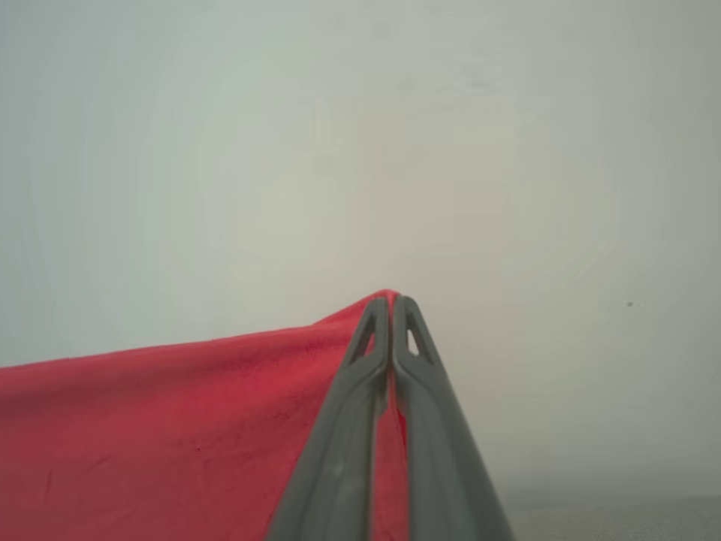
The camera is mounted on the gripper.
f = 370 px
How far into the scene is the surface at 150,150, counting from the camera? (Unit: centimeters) 54.5 centimeters
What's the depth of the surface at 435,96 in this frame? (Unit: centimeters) 44.5 centimeters
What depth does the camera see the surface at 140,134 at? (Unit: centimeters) 54.4 centimeters
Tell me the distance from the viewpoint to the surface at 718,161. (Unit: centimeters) 36.3 centimeters
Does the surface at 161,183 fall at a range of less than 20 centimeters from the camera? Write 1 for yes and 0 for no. 0
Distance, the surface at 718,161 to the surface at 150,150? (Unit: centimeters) 70.7 centimeters
